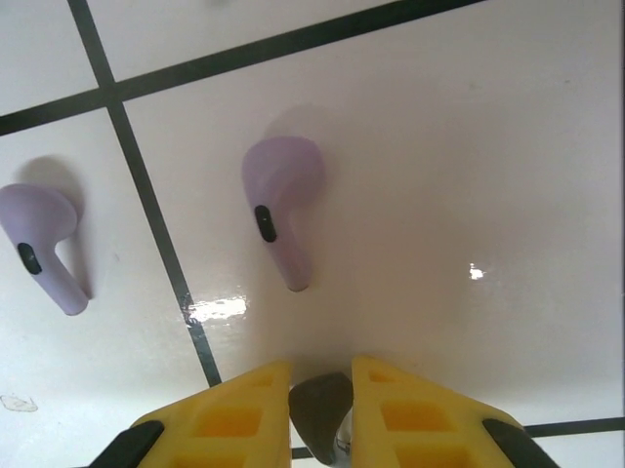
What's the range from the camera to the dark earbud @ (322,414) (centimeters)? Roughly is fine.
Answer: 9 centimeters.
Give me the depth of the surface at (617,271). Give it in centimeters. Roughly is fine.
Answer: 8 centimeters.
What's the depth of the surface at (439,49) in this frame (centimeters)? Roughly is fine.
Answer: 7 centimeters.
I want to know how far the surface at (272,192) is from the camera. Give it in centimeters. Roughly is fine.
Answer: 7 centimeters.
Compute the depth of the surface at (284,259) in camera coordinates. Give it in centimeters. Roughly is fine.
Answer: 8 centimeters.
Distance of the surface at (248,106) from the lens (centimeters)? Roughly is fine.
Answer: 8 centimeters.
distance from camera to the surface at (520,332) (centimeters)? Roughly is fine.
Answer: 9 centimeters.
